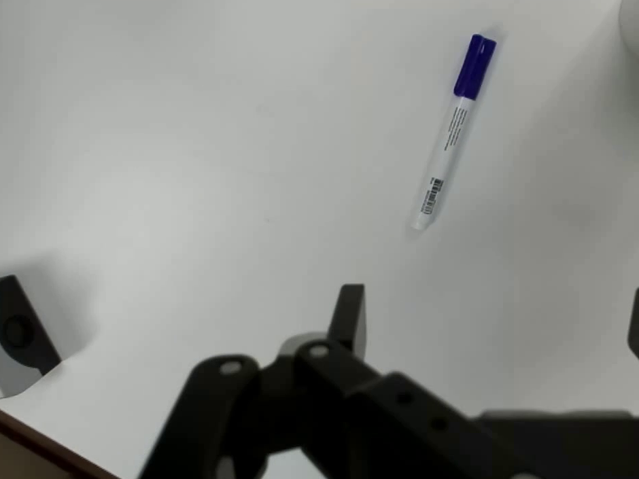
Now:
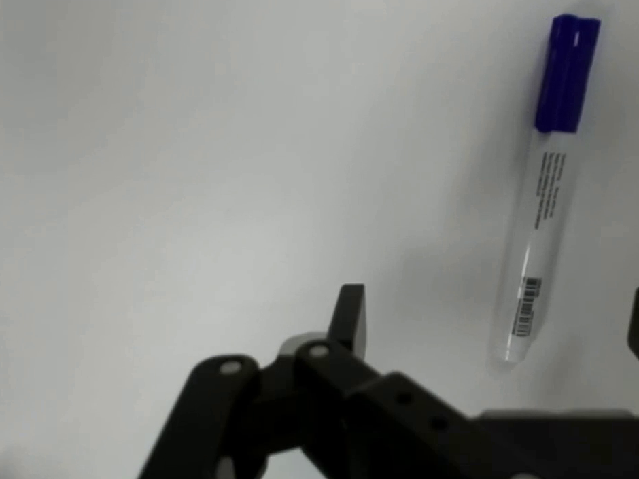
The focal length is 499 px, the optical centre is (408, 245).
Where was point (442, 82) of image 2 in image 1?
[407, 57]
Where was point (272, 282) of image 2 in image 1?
[277, 159]
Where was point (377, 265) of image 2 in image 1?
[347, 160]
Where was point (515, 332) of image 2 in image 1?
[422, 211]
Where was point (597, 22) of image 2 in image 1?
[494, 43]
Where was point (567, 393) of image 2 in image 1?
[446, 261]
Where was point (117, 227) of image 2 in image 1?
[180, 104]
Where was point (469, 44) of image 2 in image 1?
[425, 38]
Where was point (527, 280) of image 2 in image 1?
[434, 181]
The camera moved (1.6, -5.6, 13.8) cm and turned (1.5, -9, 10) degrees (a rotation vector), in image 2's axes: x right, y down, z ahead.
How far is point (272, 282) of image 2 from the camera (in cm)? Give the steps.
Match in image 1: (277, 159)
Lens distortion: small
Without the rotation = (277, 159) rotated by (-1.5, 9, -10) degrees = (347, 191)
Disparity in y = 191 - 282 = -91 px
Pixels from centre = 191 - 245 = -54 px
Depth = (focal length * move down - pixels from centre * move ahead) / disparity = (499 * (-5.6) - (-54) * 13.8) / (-91) = (-2794.4 - (-745.2)) / (-91) = -2049.2 / (-91) = 22.5 cm
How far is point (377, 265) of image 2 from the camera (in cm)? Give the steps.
Match in image 1: (347, 160)
Lens distortion: small
Without the rotation = (347, 160) rotated by (-1.5, 9, -10) degrees = (413, 179)
Disparity in y = 179 - 265 = -86 px
Pixels from centre = 179 - 245 = -66 px
Depth = (focal length * move down - pixels from centre * move ahead) / disparity = (499 * (-5.6) - (-66) * 13.8) / (-86) = (-2794.4 - (-910.8)) / (-86) = -1883.6 / (-86) = 21.9 cm
